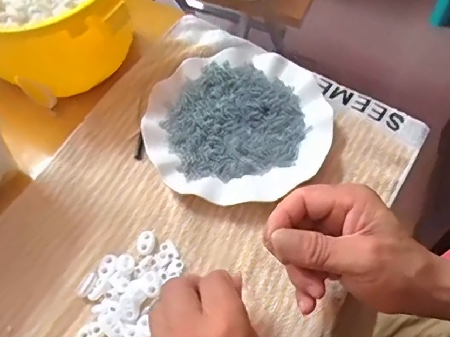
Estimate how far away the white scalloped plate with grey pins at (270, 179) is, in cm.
43.0
